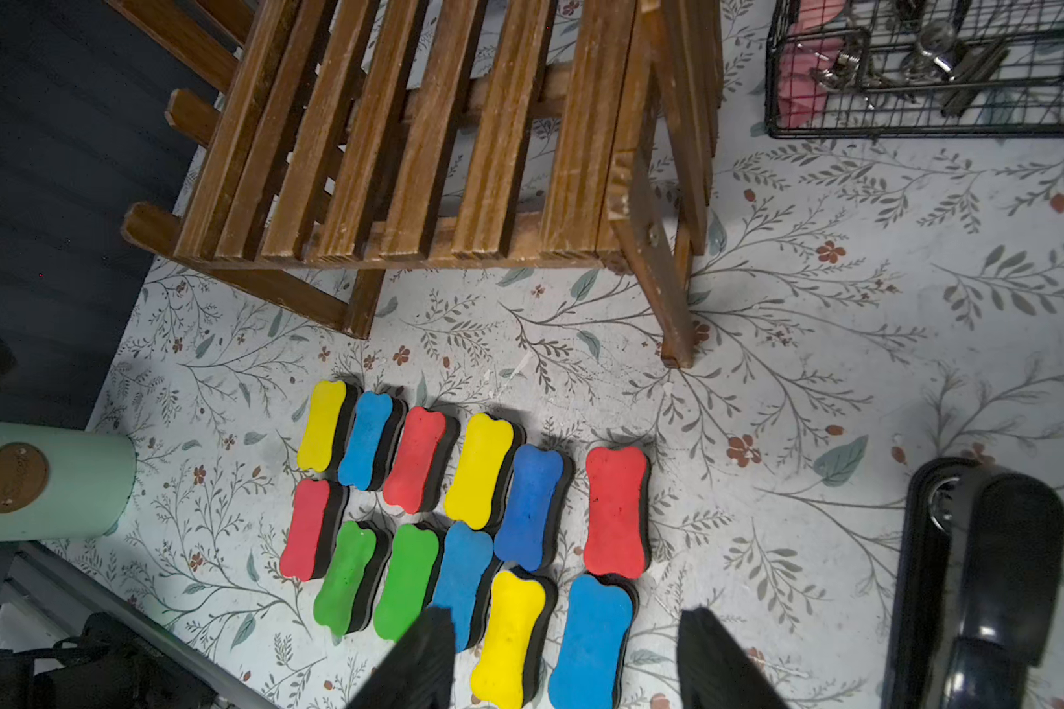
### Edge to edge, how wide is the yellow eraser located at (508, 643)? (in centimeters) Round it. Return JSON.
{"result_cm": 4}

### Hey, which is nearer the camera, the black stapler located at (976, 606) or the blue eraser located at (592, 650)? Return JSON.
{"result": "black stapler"}

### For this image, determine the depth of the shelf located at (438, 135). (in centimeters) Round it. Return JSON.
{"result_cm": 20}

